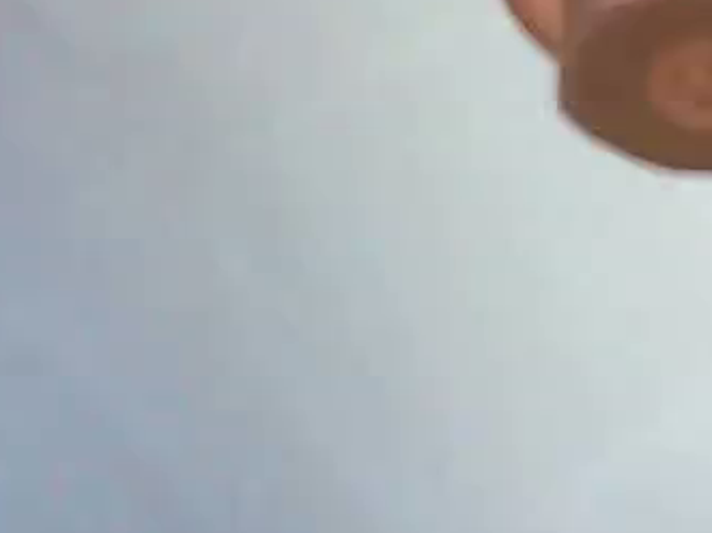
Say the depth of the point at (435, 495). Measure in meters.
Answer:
Somewhere near 0.246 m.
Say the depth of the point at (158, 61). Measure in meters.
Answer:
Somewhere near 0.233 m.
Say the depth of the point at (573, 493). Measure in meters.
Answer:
Somewhere near 0.244 m.
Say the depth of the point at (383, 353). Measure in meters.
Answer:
Somewhere near 0.241 m.
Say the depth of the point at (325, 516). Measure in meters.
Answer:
Somewhere near 0.248 m.
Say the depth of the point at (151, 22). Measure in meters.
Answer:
Somewhere near 0.232 m.
